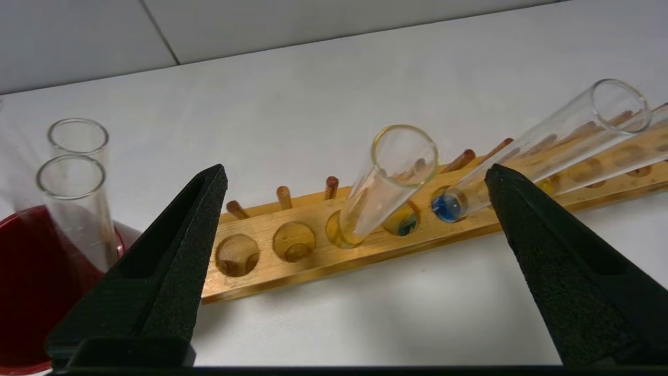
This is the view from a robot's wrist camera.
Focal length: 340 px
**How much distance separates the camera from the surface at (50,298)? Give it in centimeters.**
Along the camera's viewing axis, the surface at (50,298) is 20.6 cm out.

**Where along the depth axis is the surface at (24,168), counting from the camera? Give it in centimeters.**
The camera sees the surface at (24,168) at a depth of 28.3 cm.

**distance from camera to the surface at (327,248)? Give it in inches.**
The surface at (327,248) lies at roughly 7.0 in from the camera.

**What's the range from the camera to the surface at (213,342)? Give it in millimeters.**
In camera coordinates, the surface at (213,342) has a depth of 241 mm.

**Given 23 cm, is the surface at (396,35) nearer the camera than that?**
no

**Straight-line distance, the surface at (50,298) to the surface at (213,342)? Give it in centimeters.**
The actual distance between the surface at (50,298) and the surface at (213,342) is close to 10.5 cm.

